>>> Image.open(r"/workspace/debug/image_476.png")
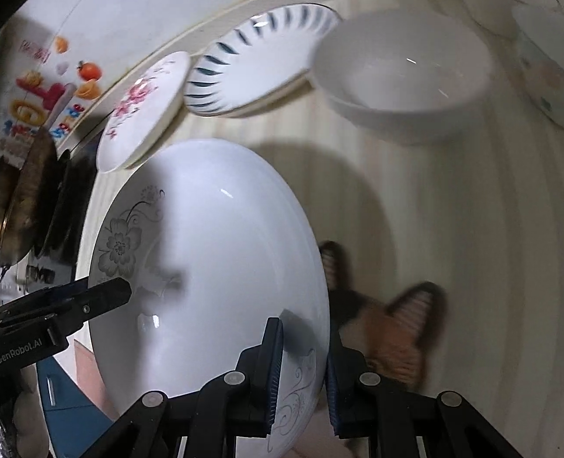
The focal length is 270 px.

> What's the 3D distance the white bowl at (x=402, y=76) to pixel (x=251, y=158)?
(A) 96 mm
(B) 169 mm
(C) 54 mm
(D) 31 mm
(B)
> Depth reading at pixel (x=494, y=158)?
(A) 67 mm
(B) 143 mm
(B)
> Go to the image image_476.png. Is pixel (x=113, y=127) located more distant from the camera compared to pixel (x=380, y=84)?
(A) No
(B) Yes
(B)
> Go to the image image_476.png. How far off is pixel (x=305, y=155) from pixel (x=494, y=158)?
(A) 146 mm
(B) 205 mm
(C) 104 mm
(A)
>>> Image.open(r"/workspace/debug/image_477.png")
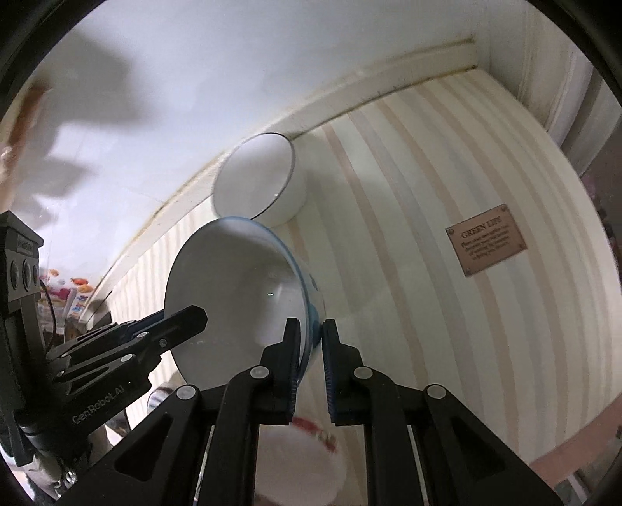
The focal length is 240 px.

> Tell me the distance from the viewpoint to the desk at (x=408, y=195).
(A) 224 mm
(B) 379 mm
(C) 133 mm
(A)
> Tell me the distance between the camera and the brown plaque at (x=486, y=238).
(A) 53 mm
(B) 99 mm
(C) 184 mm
(C)
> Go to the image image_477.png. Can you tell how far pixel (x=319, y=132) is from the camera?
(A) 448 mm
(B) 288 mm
(B)
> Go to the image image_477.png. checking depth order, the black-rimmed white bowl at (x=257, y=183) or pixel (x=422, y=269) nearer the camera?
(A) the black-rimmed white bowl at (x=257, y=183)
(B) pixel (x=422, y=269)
(B)
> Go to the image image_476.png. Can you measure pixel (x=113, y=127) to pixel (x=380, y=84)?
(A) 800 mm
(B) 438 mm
(B)
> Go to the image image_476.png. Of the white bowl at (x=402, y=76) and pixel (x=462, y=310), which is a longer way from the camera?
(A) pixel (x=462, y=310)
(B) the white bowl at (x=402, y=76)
(B)
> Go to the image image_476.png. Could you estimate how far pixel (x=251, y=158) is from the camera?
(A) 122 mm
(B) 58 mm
(A)
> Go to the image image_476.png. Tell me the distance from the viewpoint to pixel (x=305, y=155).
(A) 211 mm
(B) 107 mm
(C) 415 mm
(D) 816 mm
(A)
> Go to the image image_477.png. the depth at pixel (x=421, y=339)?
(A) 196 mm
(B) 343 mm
(A)
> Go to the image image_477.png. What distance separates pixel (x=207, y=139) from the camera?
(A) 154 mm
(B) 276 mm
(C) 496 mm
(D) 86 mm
(B)
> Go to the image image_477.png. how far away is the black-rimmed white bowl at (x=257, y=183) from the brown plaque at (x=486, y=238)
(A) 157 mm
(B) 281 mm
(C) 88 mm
(B)
